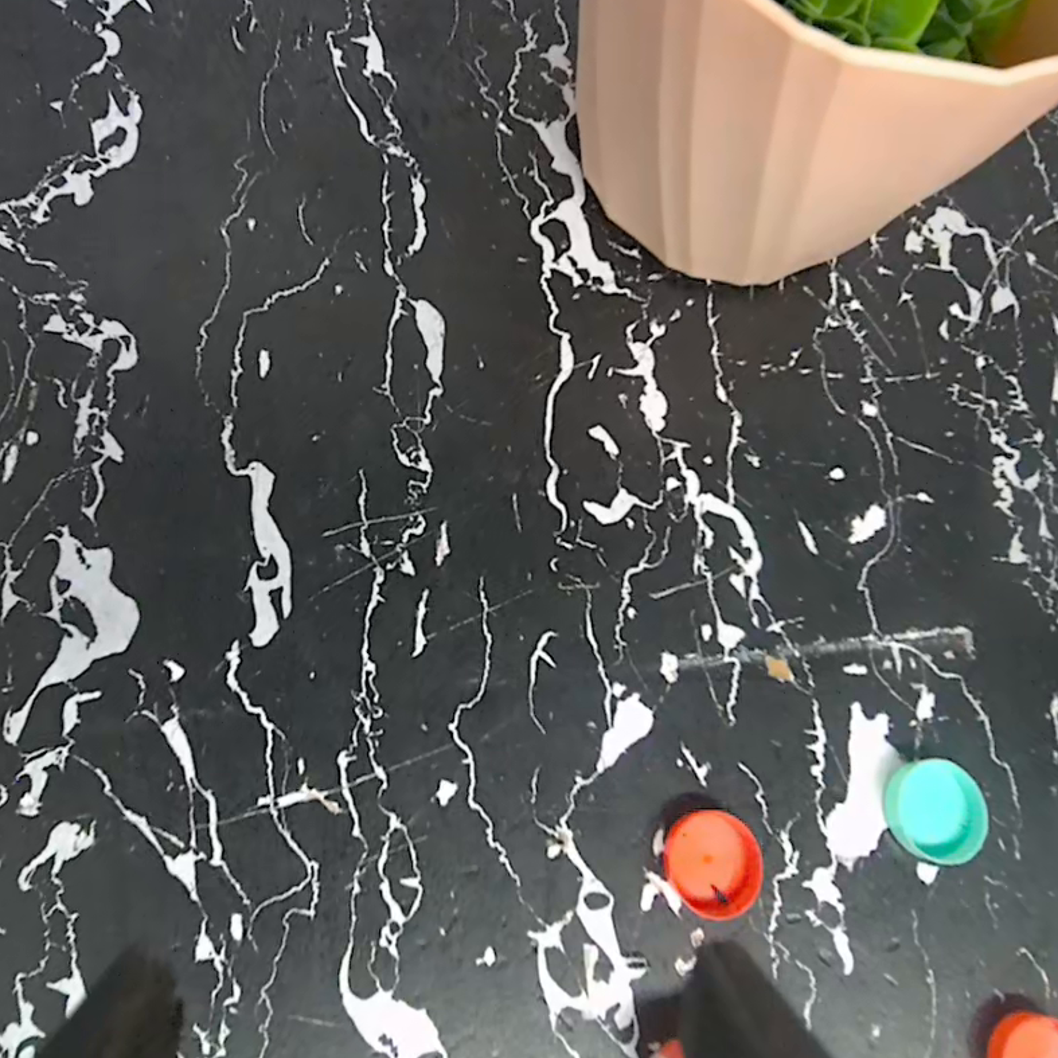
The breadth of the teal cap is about 3.0 cm.
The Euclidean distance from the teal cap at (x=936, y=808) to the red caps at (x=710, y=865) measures 6.7 cm.
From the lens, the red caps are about 25.1 cm away.
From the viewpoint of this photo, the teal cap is 25.5 cm away.
